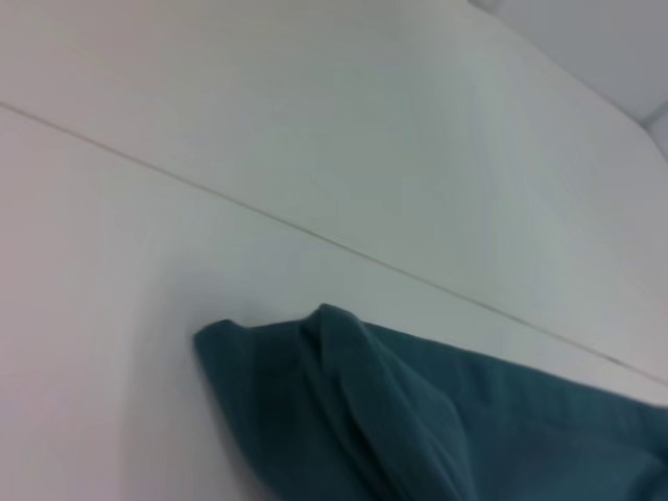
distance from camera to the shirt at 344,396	0.28 metres
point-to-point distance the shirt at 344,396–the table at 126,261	0.11 metres
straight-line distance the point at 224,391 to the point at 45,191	0.11 metres
